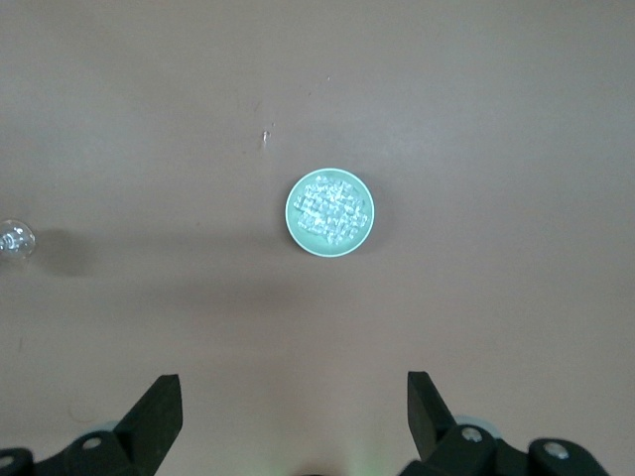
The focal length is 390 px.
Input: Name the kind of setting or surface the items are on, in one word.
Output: Tabletop
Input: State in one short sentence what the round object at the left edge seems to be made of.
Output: It seems to be made of clear glass or plastic.
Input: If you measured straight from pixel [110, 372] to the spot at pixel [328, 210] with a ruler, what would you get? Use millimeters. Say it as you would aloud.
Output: Four hundred ninety-two millimetres.
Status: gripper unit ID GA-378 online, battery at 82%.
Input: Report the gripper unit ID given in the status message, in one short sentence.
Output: The gripper unit ID is GA-378.
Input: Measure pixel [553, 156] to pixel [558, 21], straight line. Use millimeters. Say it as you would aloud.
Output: Two hundred two millimetres.
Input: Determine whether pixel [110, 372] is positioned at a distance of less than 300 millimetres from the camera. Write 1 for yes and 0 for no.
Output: 0
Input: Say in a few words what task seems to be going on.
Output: Possibly handling small tabletop items
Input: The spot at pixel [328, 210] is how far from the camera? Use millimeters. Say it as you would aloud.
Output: Six hundred ten millimetres.
